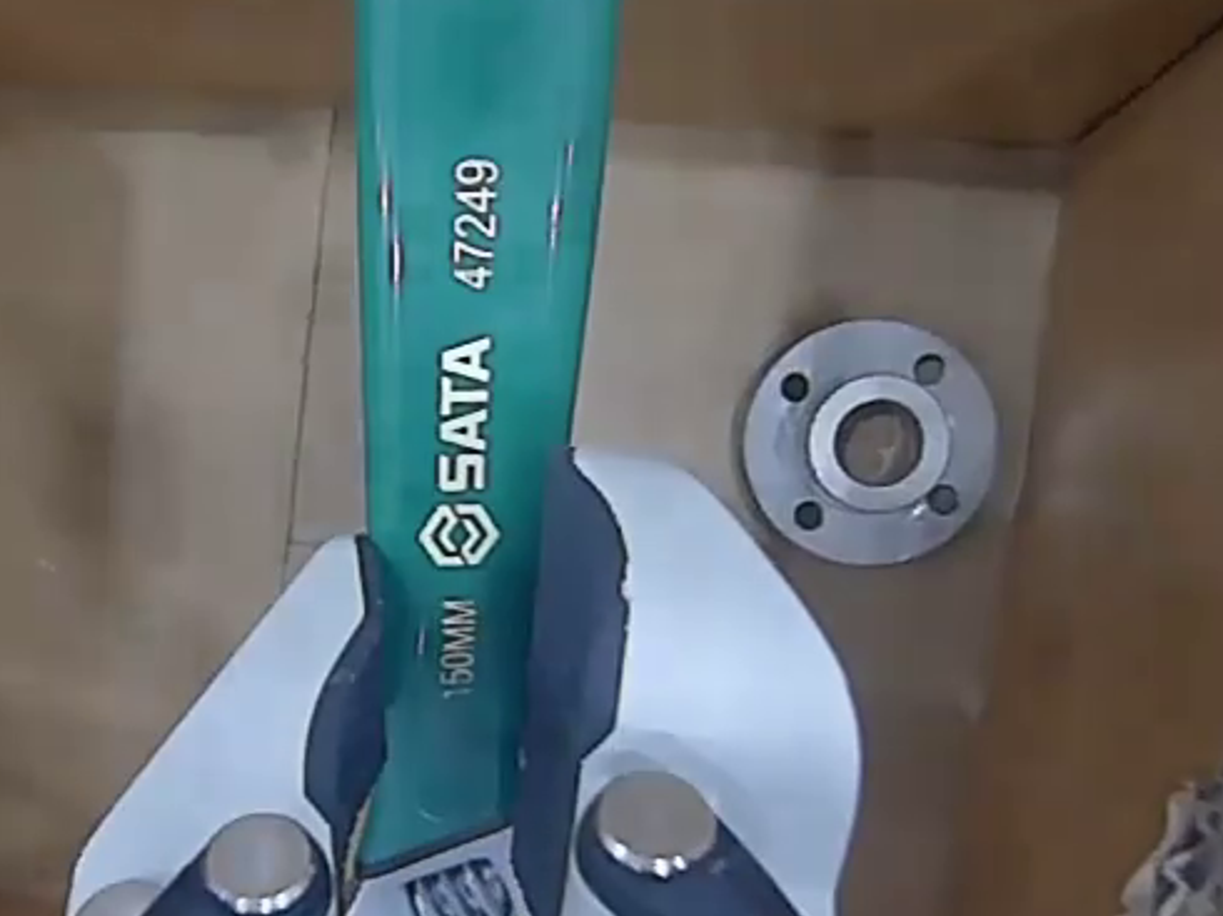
The round metal flange at (864,435) measures 6 centimetres across.
